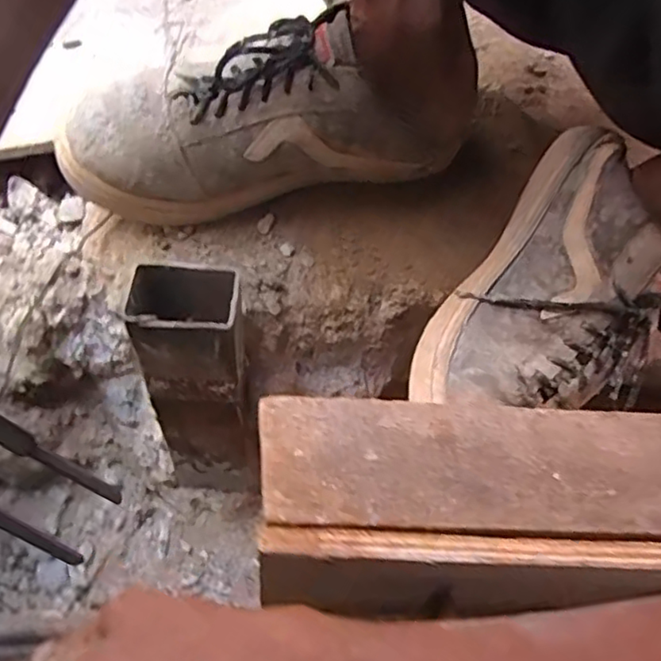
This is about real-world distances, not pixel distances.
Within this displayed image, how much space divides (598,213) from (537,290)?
0.058m

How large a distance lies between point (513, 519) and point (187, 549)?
1.204 ft

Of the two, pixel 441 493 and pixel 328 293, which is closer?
pixel 441 493

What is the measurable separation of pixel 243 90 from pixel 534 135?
0.822 ft

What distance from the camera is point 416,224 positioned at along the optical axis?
18.15 inches

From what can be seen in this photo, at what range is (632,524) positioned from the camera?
26.9 cm

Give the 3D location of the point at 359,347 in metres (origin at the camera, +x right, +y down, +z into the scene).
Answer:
(0.020, 0.014, 0.453)

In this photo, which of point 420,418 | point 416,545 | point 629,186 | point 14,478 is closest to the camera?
point 416,545

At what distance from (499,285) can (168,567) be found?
366 millimetres

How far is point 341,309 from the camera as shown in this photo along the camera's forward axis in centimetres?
42.9

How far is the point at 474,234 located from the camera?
0.468m

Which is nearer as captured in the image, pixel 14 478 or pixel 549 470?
pixel 549 470

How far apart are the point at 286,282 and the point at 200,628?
0.808 feet

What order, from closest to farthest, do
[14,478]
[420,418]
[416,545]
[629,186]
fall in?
[416,545]
[420,418]
[629,186]
[14,478]

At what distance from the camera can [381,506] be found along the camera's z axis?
0.259 metres

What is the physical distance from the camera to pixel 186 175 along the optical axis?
0.402 metres

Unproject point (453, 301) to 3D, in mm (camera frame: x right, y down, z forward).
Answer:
(79, -17, 415)

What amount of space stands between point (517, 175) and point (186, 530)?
40.6 cm

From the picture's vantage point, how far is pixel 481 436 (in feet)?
0.924

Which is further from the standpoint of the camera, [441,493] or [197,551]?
[197,551]

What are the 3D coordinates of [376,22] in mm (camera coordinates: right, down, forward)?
(26, -177, 386)

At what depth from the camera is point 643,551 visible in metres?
0.262

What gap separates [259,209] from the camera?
0.445 meters
